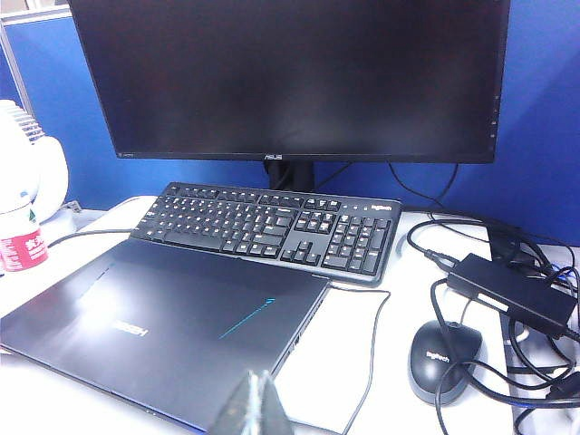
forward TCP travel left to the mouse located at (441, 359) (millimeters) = 193
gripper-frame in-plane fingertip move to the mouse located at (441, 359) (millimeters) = right by 138, down by 226
